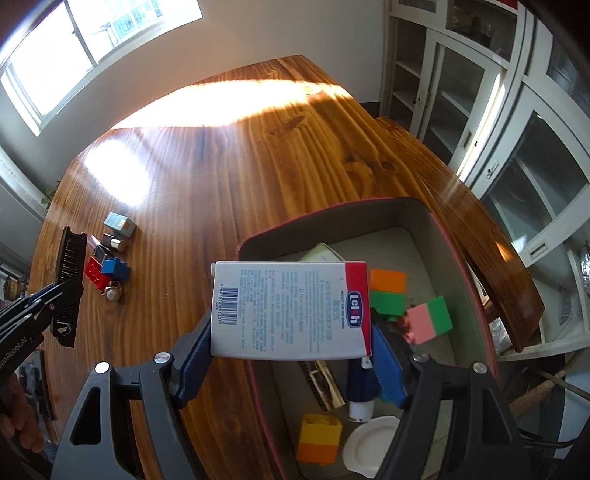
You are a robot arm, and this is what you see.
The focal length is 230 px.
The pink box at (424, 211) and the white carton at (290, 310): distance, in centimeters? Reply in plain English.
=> approx 15.8 cm
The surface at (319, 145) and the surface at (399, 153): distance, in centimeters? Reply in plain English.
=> approx 11.7 cm
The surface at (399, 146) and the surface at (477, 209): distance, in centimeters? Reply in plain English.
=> approx 35.2 cm
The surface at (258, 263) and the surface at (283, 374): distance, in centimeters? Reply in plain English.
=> approx 13.3 cm
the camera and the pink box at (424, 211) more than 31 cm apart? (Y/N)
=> N.
